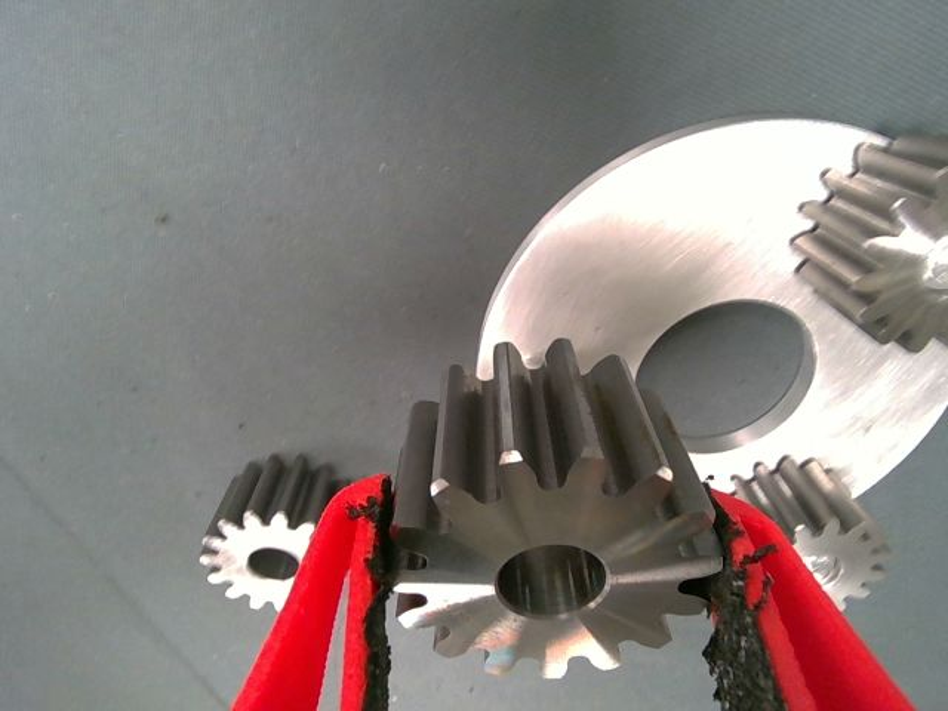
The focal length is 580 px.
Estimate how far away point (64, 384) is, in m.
0.168
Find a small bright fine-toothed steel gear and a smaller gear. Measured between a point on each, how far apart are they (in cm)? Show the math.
Small bright fine-toothed steel gear: at (874, 248), depth: about 12.4 cm
Smaller gear: at (261, 526), depth: about 16.5 cm
Gap in the image plane: about 16.5 cm
Depth gap = 16.5 - 12.4 = 4.1 cm
Straight-line distance = sqrt(gap in the image plane^2 + depth gap^2) = sqrt(16.5^2 + 4.1^2) = 17.0 cm
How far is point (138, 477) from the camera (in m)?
0.187
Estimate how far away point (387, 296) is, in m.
0.157
